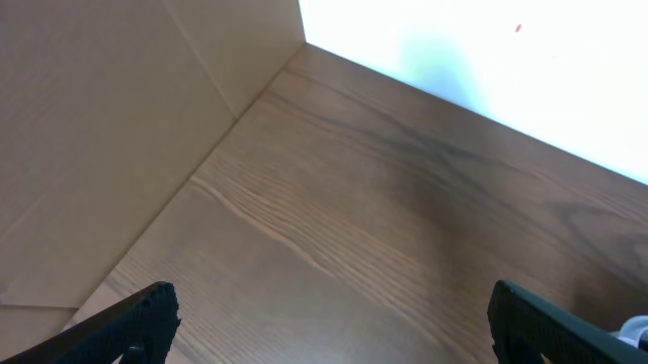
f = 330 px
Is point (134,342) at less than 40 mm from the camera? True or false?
false
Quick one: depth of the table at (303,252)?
Approximately 481 mm.
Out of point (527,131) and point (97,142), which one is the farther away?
Looks like point (527,131).
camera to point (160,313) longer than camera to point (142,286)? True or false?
false
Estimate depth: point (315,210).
Approximately 506 mm.
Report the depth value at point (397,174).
Looks like 519 mm.
